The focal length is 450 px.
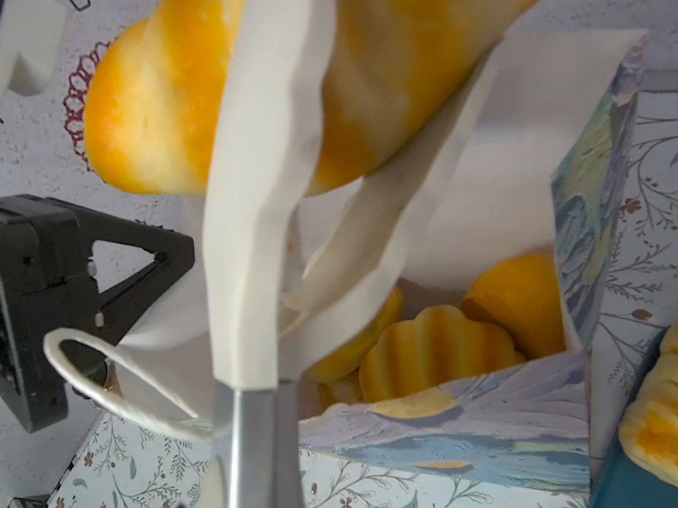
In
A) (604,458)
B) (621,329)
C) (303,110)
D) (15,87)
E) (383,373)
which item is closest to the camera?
(303,110)

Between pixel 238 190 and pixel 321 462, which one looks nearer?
pixel 238 190

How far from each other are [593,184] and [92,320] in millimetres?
192

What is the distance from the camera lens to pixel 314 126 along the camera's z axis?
6.6cm

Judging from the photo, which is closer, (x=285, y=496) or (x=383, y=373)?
(x=285, y=496)

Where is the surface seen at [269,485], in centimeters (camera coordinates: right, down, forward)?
(-1.1, 3.3, 6.4)

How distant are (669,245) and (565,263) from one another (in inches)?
10.19

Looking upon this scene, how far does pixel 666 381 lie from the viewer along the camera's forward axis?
31.7 centimetres

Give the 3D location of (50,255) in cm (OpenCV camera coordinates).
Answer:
(-9.2, 0.0, 12.8)

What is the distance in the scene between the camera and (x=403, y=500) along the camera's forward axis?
36.8cm

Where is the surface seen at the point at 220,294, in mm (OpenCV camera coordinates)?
(-19, 6, 67)

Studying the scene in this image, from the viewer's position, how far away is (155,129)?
105mm

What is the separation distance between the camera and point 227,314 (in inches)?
2.58

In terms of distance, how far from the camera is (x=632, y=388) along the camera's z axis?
0.356 meters

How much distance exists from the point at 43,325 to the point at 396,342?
18.8 centimetres

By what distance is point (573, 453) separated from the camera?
0.223m

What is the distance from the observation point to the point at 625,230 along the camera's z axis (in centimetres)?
42.2

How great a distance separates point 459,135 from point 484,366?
0.169m

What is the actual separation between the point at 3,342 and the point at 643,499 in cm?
37.9

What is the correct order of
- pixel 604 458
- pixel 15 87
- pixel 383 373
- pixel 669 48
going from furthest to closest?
pixel 669 48
pixel 604 458
pixel 383 373
pixel 15 87

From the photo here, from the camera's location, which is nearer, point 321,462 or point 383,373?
point 383,373

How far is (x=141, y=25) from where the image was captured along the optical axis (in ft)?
0.356
